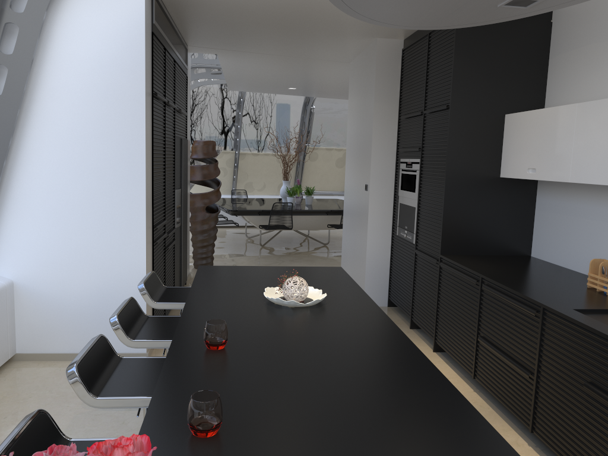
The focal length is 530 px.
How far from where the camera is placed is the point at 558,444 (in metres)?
2.80

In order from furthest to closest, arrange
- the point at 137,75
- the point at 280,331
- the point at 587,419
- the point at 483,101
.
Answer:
the point at 483,101 → the point at 137,75 → the point at 587,419 → the point at 280,331

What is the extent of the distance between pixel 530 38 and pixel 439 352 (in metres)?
2.71

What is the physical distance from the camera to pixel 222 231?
11389mm

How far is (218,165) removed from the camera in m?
12.0

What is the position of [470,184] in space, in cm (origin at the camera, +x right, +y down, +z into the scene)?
(139, -36, 438)

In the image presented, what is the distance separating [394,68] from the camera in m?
5.59

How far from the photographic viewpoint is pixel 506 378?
3.35 metres

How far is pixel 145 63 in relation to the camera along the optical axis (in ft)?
12.7

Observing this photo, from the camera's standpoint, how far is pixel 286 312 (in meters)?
2.61

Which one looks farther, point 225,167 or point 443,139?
point 225,167

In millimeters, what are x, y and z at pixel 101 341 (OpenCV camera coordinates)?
(-838, 469, 2181)

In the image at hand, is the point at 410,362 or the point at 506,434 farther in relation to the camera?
the point at 506,434

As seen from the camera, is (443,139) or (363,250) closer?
(443,139)

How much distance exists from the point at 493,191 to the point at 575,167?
1.01 m

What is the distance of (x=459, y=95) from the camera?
4269 mm

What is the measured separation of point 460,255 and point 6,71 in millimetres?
3762

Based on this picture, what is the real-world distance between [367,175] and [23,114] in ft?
11.2

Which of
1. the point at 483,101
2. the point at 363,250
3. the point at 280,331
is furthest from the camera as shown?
the point at 363,250

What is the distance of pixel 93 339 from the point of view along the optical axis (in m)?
2.14

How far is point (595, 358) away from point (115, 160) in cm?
334

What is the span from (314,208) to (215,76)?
3.08 m

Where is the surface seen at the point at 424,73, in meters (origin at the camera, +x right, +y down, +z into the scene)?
(1.13, -1.44, 4.91)
